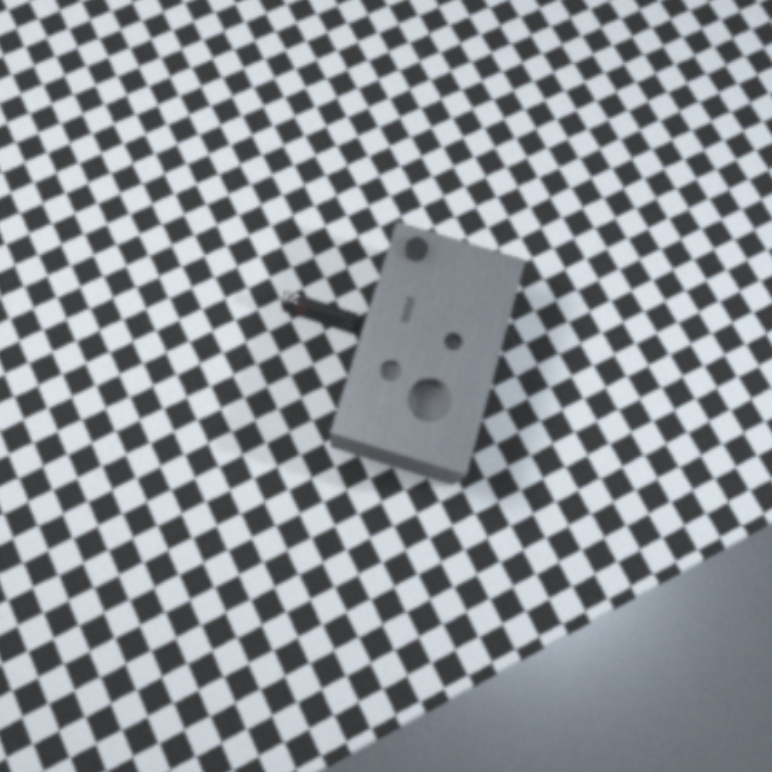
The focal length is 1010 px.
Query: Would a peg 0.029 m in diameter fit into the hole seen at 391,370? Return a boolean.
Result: false
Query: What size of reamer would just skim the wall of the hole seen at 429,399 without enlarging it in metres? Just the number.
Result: 0.028
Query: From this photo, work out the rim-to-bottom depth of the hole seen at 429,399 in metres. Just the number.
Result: 0.021
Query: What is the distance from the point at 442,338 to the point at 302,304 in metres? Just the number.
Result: 0.103
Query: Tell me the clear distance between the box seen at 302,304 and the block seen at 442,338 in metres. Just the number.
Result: 0.008
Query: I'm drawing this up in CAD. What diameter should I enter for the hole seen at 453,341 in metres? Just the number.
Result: 0.012
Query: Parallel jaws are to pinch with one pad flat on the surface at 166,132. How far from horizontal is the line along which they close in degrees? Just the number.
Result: 90
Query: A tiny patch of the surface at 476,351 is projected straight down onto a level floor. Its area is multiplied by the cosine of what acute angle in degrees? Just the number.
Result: 0
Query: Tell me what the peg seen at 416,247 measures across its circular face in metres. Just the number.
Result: 0.015
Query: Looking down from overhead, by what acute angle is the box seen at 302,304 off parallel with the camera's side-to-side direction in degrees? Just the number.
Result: 18
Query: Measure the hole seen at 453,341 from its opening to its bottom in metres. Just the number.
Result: 0.015
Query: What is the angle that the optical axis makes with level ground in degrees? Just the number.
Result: 79
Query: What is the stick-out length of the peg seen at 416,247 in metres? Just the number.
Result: 0.007
